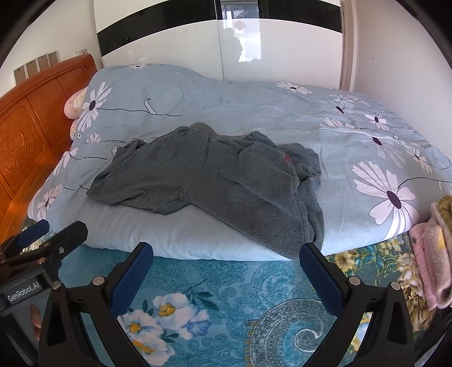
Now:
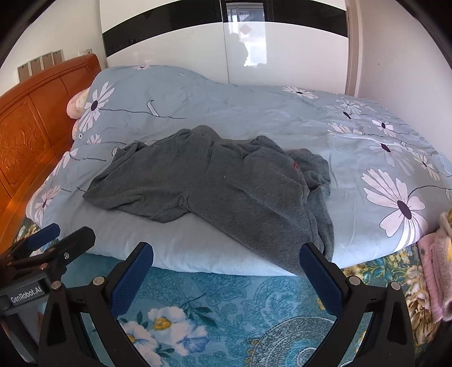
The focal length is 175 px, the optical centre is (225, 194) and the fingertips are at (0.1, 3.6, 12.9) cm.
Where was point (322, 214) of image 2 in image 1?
[312, 203]
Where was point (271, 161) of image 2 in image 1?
[264, 155]
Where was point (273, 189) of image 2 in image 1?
[266, 180]
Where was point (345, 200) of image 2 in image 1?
[334, 190]
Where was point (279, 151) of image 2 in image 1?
[272, 146]
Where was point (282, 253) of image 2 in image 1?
[275, 238]
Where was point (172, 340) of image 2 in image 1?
[176, 325]
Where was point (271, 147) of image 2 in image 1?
[264, 142]
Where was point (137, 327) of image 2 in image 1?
[142, 315]
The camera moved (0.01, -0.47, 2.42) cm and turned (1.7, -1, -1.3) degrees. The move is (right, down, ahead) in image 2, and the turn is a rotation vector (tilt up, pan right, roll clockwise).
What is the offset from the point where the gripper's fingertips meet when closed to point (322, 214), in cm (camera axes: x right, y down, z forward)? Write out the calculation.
Same point in image 1: (312, 203)
Lens distortion: too large to triangulate
Estimated depth ≈ 22.1 cm
Right of the camera ≈ 13.7 cm
Down from the camera ≈ 2.8 cm
Offset = (right, down, depth) - fingertips = (13.7, 2.8, 22.1) - (0.1, 3.6, 12.9) = (13.6, -0.8, 9.2) cm
Between the fingers? no
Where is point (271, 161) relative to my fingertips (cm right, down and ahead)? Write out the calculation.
Same point in image 1: (264, 155)
Lens distortion: small
With the camera's turn undone = (264, 155) rotated by (-1.7, 1, 1.3) degrees = (268, 161)
Parallax in x = 268 - 271 = -3 px, too small to triangulate
Estimated depth ≈ 31.0 cm
Right of the camera ≈ 8.4 cm
Down from the camera ≈ -6.1 cm
Offset = (right, down, depth) - fingertips = (8.4, -6.1, 31.0) - (0.1, 3.6, 12.9) = (8.3, -9.7, 18.1) cm
Between the fingers? no
